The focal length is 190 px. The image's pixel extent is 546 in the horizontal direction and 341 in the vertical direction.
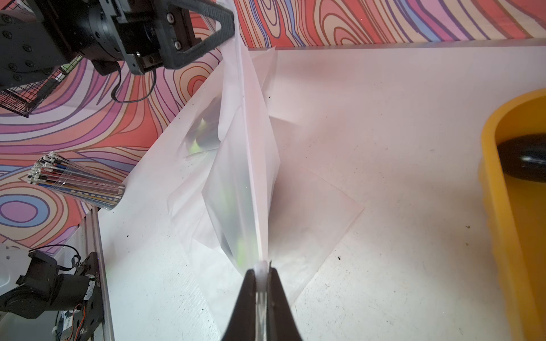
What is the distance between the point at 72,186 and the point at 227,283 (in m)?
0.501

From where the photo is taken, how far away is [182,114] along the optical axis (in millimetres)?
663

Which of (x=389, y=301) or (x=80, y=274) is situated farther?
(x=80, y=274)

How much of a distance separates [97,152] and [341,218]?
0.737 m

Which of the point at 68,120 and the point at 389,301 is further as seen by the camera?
the point at 68,120

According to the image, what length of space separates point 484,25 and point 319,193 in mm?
345

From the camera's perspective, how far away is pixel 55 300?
1.234 ft

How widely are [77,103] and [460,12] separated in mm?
880

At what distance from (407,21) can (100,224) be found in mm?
882

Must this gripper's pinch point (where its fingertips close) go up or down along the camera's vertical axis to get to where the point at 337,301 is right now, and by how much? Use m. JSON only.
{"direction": "down", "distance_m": 0.090}

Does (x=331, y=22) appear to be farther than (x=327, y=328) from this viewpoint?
Yes

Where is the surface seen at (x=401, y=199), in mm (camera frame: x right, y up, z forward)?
(170, -34, 234)

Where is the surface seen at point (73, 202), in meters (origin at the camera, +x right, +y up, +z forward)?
(-0.612, -0.098, 0.615)

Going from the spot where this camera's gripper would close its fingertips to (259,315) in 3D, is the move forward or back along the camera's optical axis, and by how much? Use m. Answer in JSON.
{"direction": "back", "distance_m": 0.018}

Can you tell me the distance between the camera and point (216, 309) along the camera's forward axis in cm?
28.1

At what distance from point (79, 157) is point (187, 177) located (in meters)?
0.400

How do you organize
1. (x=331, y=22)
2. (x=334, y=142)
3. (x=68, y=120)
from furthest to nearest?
(x=68, y=120) > (x=331, y=22) > (x=334, y=142)

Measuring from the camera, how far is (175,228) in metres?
0.405

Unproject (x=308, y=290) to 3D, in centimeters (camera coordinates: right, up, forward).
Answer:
(5.6, -13.9, 23.6)

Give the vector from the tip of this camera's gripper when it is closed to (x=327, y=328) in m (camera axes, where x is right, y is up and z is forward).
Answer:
(0.070, -0.112, 0.116)

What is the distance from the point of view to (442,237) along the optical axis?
0.659ft

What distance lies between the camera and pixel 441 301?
181 millimetres

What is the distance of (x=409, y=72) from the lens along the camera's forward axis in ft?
1.027

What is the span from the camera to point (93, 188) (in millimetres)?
530

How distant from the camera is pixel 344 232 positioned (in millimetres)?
247

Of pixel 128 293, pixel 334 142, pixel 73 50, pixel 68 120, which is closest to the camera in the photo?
pixel 73 50

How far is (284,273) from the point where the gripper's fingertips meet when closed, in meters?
0.184
